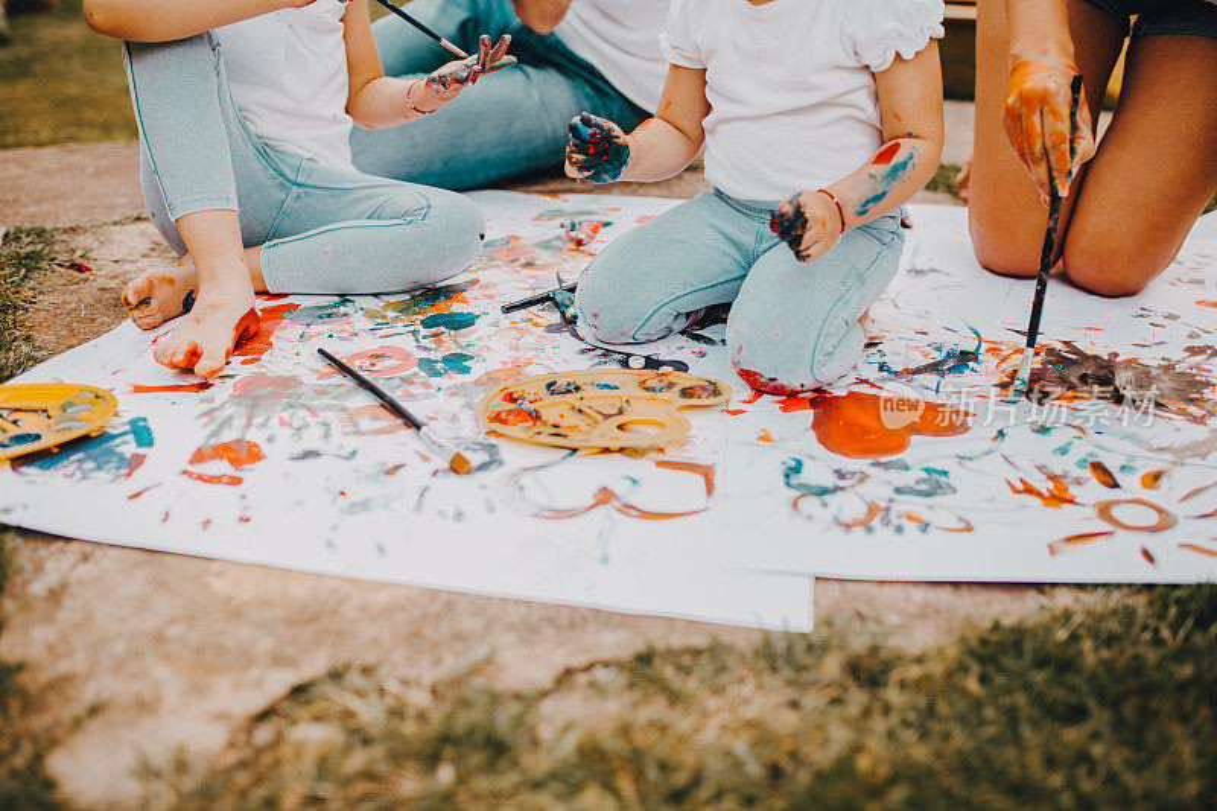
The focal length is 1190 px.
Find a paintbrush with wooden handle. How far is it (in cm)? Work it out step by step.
Pixel: (1044, 265)
Edges: (1019, 399), (1080, 76)
Size in the image = sqrt((1080 - 1019)^2 + (399 - 76)^2) = 329 px
True size: about 28.7 cm
Distance from the camera = focal length * true size / size in the image = 1190 * 28.7 / 329 = 103.8 cm
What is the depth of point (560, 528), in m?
0.873
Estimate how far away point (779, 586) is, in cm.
82.8
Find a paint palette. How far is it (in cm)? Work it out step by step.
Pixel: (600, 407)
Edges: (478, 413), (730, 394)
Size in the image = sqrt((730 - 478)^2 + (413 - 394)^2) = 253 px
True size: about 21.4 cm
Distance from the camera = focal length * true size / size in the image = 1190 * 21.4 / 253 = 100.7 cm
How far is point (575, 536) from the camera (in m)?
0.867
